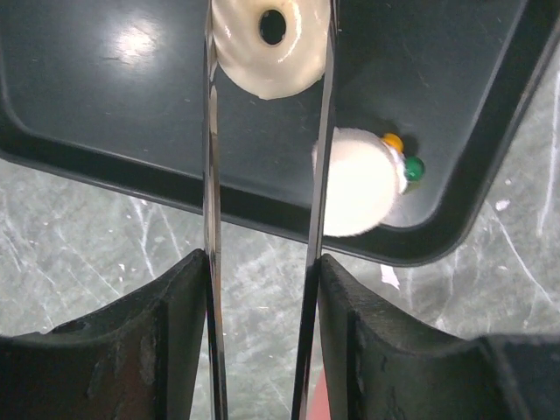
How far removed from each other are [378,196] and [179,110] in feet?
0.459

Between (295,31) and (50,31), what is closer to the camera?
(295,31)

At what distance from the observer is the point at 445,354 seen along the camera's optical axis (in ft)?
0.138

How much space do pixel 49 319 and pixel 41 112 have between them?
0.201 meters

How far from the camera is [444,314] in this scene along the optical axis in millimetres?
276

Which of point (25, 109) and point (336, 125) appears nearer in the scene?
point (336, 125)

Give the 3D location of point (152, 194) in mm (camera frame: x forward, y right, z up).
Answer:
(253, -85, 10)

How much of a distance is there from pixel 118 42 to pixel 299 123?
0.126m

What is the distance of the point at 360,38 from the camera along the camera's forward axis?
0.214 metres

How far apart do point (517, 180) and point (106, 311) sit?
23.8cm

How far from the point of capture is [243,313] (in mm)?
310

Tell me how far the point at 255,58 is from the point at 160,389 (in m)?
0.150

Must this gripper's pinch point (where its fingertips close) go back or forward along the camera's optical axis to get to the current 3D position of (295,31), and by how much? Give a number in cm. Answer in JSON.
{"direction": "forward", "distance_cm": 2.6}

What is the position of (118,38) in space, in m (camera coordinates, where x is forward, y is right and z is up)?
(0.238, -0.102, 0.108)

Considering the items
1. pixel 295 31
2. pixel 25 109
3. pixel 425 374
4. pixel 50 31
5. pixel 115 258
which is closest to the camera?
pixel 425 374

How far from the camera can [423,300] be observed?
27.4 centimetres

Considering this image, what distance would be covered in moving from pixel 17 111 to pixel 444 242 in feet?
1.015

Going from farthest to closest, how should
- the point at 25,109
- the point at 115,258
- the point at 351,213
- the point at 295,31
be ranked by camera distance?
the point at 115,258 → the point at 25,109 → the point at 351,213 → the point at 295,31

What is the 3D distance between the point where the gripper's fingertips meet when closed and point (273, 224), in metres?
0.100

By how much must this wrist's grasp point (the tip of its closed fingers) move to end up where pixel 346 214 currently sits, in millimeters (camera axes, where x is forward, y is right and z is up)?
(68, 45, 16)

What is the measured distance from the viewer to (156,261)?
305mm

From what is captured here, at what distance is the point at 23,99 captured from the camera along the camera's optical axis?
26.7cm

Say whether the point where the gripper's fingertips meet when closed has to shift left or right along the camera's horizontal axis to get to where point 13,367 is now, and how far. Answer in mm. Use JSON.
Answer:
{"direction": "left", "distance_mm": 25}

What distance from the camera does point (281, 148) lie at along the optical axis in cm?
24.8

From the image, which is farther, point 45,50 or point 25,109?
point 25,109

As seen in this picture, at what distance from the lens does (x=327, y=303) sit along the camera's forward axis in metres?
0.123

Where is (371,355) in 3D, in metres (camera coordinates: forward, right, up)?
(0.069, 0.017, -0.027)
